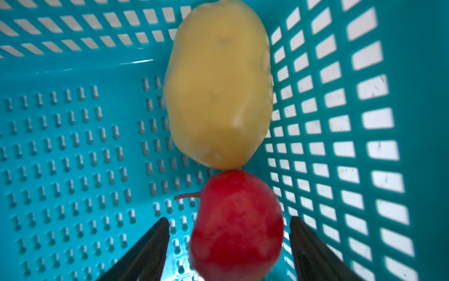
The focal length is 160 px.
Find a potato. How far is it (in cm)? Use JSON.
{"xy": [218, 85], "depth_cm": 7.9}
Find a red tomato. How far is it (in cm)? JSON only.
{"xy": [238, 223], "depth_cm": 7.9}
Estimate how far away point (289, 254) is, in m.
0.122
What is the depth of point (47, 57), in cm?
10.3
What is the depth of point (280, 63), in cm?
9.5
